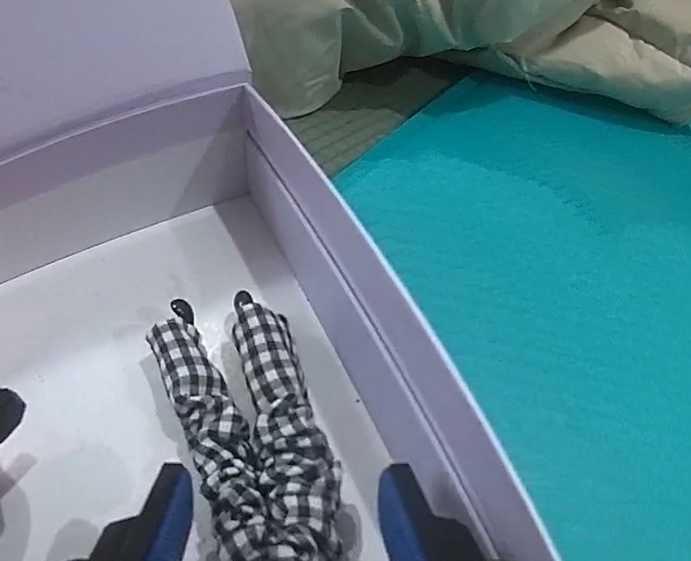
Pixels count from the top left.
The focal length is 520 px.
Work out how far pixel column 350, row 155 is from the camera's viewpoint. (Unit: centimetres) Answer in JSON.
=> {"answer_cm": 24.4}
Give me the direct distance from pixel column 433, row 169 to pixel column 258, row 157. (Unit: centimetres) Answer in JSON.
=> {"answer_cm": 9.5}
Can you measure pixel column 417, row 359 to pixel column 407, row 408 (centimetres)? Answer in JSON.
=> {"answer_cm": 1.7}
